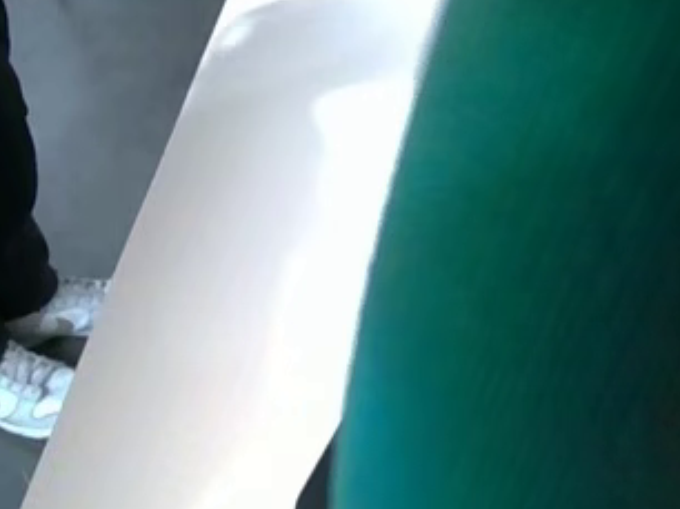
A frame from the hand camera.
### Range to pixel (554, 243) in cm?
approx. 4.9 cm

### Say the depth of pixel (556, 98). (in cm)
approx. 4.8 cm

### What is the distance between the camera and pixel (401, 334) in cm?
approx. 5.4 cm

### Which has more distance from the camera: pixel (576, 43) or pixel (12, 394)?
pixel (12, 394)

